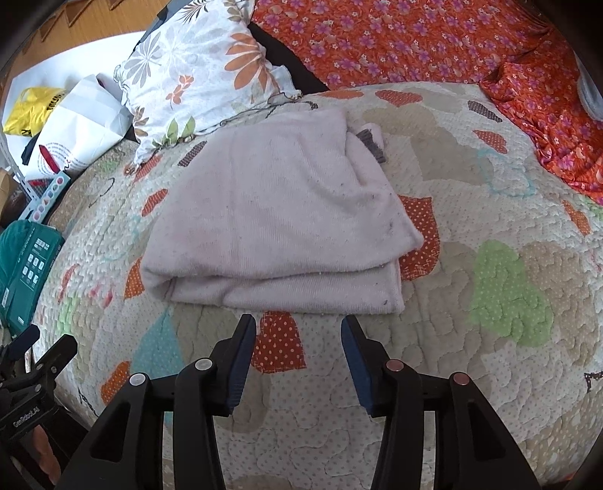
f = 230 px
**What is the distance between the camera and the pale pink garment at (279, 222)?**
I'd estimate 167 mm.

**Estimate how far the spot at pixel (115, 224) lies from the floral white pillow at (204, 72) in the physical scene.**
I get 362 mm.

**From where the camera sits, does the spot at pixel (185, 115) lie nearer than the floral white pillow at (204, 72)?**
No

